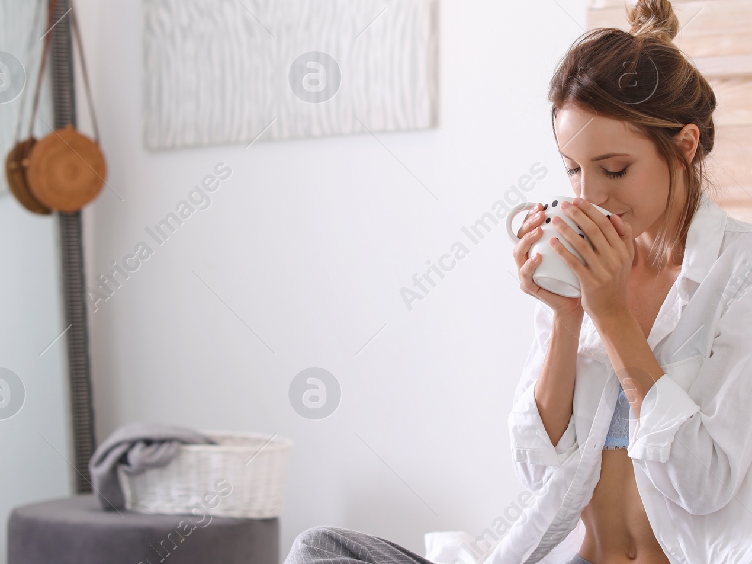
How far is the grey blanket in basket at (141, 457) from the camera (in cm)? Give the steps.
Edges: (101, 506), (198, 431)
Real span ≈ 28.7 cm
Span in pixels = √((198 − 101)² + (506 − 431)²) = 123 px
Focal length ≈ 1270 px
Distance = focal length × real span / span in pixels = 1270 × 28.7 / 123 = 296.3 cm
